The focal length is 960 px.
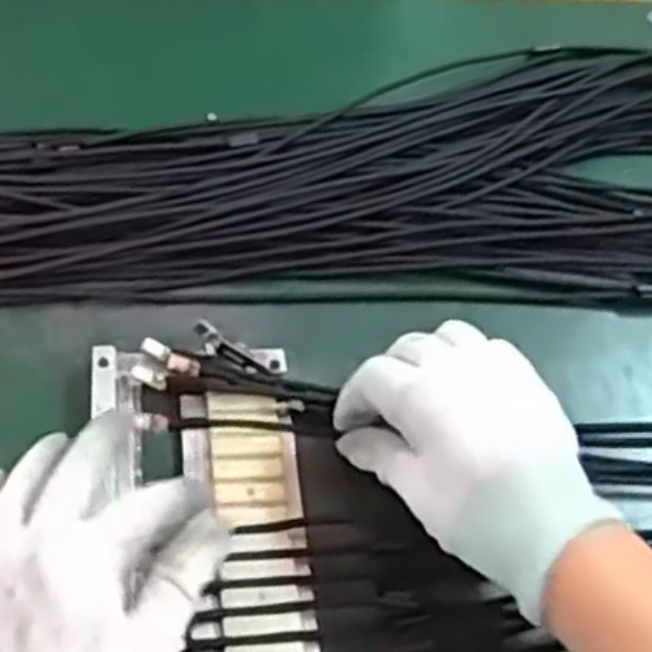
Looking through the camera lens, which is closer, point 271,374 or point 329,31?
point 271,374

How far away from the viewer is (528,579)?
40.5 centimetres

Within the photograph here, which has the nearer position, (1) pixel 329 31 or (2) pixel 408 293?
(2) pixel 408 293

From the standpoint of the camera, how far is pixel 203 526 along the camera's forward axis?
41.6 cm

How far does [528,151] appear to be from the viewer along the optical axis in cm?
59.8

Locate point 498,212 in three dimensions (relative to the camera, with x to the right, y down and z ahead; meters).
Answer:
(0.103, -0.069, 0.582)

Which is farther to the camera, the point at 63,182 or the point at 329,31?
the point at 329,31

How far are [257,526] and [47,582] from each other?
0.11 metres

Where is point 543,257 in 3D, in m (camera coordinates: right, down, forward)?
(0.127, -0.042, 0.576)

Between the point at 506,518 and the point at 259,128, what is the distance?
0.28 metres

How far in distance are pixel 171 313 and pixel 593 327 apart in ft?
0.79

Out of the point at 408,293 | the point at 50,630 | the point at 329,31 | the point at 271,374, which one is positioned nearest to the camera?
the point at 50,630

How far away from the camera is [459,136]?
1.965 feet

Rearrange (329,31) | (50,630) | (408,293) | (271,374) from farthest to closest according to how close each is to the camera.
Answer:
(329,31) > (408,293) > (271,374) > (50,630)

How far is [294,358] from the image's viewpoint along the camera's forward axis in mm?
574

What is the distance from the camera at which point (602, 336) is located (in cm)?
57.0

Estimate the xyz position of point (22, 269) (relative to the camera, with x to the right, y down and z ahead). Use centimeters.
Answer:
(-16.6, -3.1, 51.3)

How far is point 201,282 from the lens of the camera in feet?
1.75

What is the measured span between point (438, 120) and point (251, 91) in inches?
4.91

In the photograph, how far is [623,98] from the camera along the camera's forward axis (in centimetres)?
62.3

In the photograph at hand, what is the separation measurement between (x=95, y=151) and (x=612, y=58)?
36.5 cm

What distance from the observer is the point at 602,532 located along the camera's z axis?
1.345 ft

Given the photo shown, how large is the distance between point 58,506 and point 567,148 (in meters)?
0.38
